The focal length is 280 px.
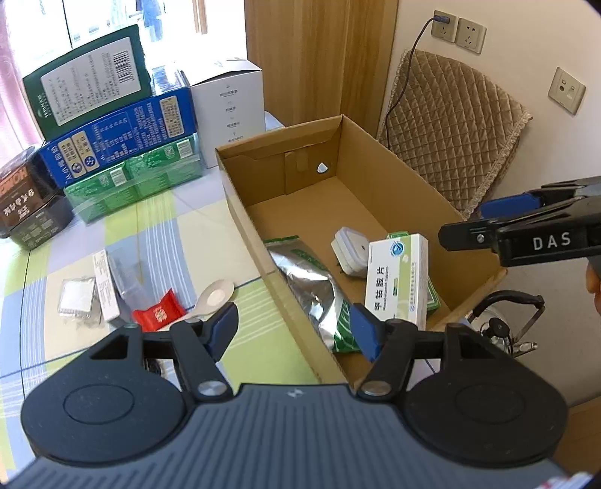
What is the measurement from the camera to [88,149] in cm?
35.0

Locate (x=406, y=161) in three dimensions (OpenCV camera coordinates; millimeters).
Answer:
(329, -236, 767)

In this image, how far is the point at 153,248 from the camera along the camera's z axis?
397 mm

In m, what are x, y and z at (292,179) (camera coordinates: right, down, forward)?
(-0.005, -0.098, 0.448)

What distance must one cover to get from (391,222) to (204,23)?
78.7 centimetres

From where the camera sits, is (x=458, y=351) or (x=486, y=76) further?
(x=486, y=76)

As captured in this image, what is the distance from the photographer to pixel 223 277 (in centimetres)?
36.9

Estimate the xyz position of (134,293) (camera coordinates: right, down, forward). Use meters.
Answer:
(-0.230, 0.076, 0.348)

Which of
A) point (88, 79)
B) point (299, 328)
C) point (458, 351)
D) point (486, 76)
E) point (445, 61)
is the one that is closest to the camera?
point (458, 351)

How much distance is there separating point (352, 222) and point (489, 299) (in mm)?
280

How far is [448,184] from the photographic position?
2.206 feet

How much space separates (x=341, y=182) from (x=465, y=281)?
0.270 meters

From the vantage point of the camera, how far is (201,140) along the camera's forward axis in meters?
0.481

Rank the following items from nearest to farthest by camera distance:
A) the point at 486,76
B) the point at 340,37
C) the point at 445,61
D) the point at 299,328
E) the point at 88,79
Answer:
the point at 299,328 → the point at 88,79 → the point at 486,76 → the point at 445,61 → the point at 340,37

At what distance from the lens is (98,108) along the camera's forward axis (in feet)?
1.048

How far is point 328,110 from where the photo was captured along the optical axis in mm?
898

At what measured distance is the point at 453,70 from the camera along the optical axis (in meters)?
0.514

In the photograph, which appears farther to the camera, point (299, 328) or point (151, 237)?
point (151, 237)

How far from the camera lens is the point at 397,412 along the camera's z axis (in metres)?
0.051

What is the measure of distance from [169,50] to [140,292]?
885 millimetres

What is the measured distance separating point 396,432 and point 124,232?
19.19 inches

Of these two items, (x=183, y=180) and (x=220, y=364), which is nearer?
(x=220, y=364)

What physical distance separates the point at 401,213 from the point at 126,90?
453 millimetres
